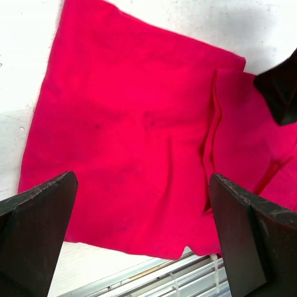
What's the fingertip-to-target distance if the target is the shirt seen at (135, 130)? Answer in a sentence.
The gap is 10.9 cm.

